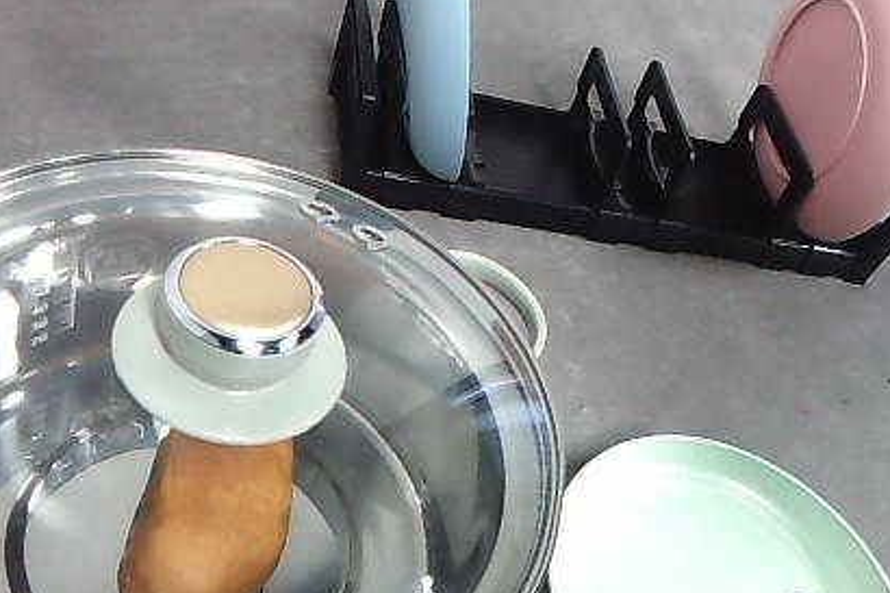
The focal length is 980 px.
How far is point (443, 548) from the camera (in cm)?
41.9
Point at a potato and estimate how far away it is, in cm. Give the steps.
Pixel: (211, 535)
Opposite edges: (134, 521), (286, 544)
Span in pixels = sqrt((286 - 134)^2 + (544 - 521)^2) = 154 px
True span ≈ 5.4 cm
Distance = focal length * true span / span in pixels = 980 * 5.4 / 154 = 34.4 cm
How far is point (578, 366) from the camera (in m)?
0.610
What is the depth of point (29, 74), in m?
0.614
